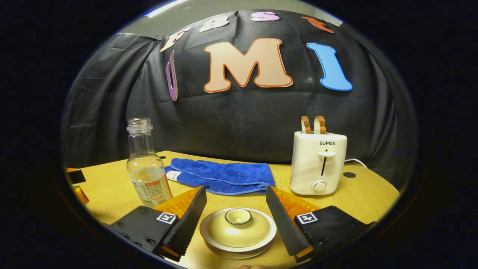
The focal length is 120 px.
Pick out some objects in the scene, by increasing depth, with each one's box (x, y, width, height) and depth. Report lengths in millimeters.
1. clear glass bottle: [127, 118, 46, 90], 120 mm
2. white toaster: [291, 132, 56, 63], 208 mm
3. bread slice: [314, 116, 12, 18], 277 mm
4. bread slice: [301, 116, 10, 18], 291 mm
5. blue towel: [165, 158, 110, 37], 314 mm
6. orange letter M: [204, 38, 89, 55], 375 mm
7. purple letter U: [165, 50, 13, 51], 494 mm

